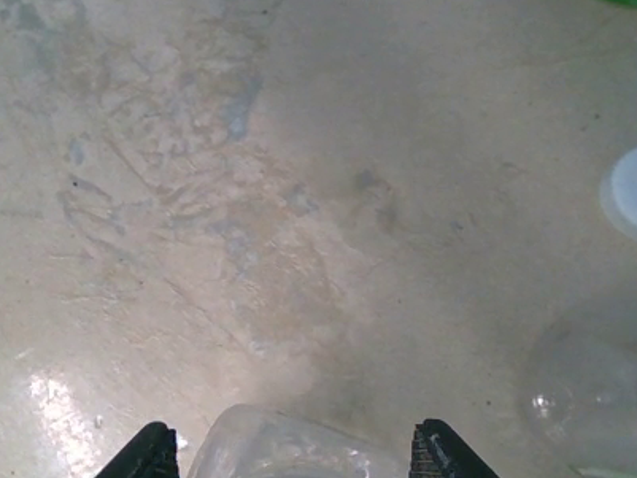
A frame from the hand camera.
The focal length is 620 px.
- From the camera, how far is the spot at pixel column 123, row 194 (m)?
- Its depth is about 0.277 m.
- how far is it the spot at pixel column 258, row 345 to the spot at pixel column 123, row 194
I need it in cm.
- Approximately 9.3 cm.
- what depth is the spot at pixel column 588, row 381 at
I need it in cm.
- Its depth is about 24.4 cm.
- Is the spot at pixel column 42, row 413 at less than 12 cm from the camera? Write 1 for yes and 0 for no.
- 0
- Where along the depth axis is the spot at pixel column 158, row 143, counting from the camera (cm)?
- The camera is 28.4 cm from the spot at pixel column 158, row 143.
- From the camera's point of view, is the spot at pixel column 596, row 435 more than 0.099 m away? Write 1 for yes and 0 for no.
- 1
